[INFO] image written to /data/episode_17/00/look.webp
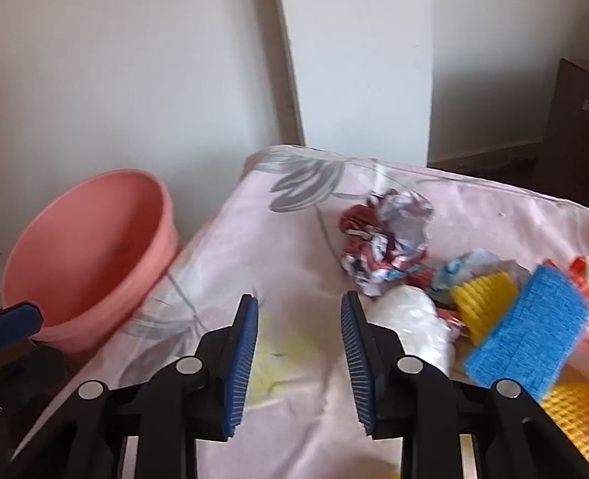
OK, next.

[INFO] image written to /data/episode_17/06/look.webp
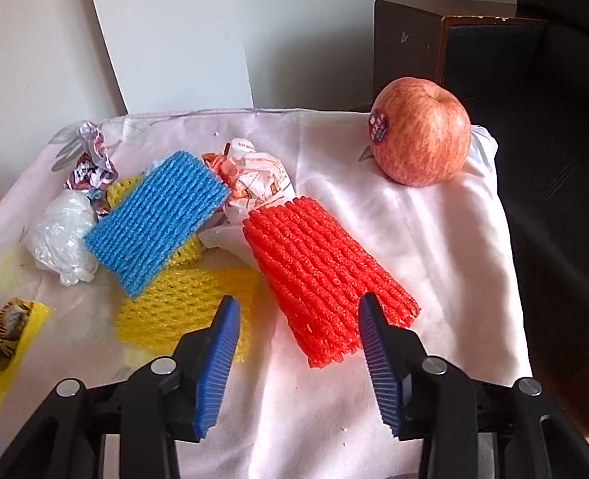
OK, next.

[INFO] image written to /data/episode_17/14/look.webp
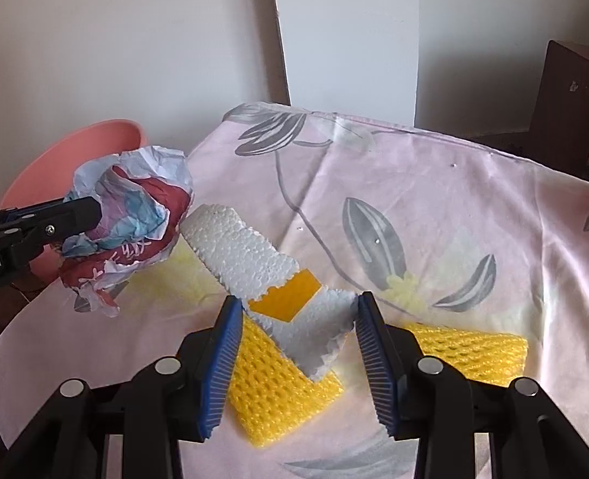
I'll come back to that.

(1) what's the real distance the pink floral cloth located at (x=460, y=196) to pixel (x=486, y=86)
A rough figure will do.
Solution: Roughly 89 cm
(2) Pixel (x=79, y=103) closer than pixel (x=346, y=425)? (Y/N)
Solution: N
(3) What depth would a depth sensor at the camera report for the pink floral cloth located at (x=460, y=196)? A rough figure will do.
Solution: Roughly 26 cm
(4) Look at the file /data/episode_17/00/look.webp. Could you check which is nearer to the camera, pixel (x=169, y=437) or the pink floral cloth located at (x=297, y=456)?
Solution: Pixel (x=169, y=437)
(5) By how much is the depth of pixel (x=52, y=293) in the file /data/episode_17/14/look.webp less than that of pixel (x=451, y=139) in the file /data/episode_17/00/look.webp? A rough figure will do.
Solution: 73 cm
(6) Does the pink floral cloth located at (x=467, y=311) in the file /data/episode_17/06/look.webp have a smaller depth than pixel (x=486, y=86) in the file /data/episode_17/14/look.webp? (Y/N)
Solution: Y
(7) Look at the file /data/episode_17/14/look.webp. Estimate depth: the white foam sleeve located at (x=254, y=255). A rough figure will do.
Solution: Roughly 13 cm
